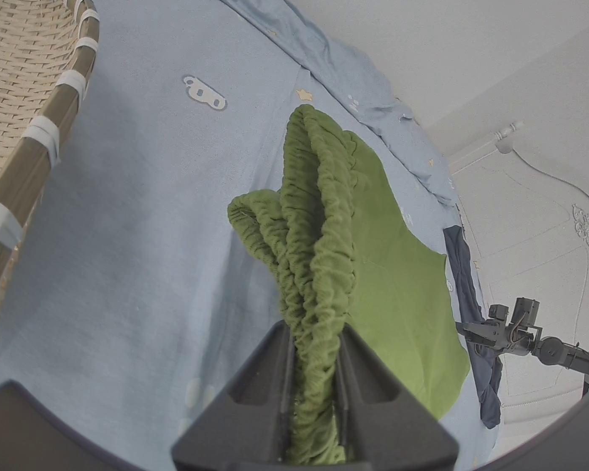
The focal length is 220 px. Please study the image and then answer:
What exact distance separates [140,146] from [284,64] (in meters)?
0.32

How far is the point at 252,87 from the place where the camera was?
23.3 centimetres

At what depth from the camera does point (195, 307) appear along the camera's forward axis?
0.405 feet

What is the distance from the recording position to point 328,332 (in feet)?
0.23

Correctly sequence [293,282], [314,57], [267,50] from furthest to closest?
[314,57] → [267,50] → [293,282]

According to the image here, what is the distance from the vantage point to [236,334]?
134 mm

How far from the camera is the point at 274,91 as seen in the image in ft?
0.86

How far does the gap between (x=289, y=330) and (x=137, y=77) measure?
223 mm

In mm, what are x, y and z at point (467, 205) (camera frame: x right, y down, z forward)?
(921, -136, 957)

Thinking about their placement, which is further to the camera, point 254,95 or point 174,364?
point 254,95

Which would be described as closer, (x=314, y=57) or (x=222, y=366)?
(x=222, y=366)

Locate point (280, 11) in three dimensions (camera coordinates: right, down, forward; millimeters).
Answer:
(-41, -466, 317)

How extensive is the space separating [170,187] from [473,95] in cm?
200.2

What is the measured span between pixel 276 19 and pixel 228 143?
0.38m

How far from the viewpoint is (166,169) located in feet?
0.45

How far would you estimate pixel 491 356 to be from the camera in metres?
0.45

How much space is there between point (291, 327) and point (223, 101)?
0.22m

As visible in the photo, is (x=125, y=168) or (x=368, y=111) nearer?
(x=125, y=168)

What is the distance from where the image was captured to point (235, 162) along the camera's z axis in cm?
18.1

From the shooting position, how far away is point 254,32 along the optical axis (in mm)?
298

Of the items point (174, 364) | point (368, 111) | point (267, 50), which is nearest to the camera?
point (174, 364)

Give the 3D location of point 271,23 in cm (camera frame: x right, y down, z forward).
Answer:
(-5.7, -42.3, 31.9)

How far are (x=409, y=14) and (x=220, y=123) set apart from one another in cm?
152.9
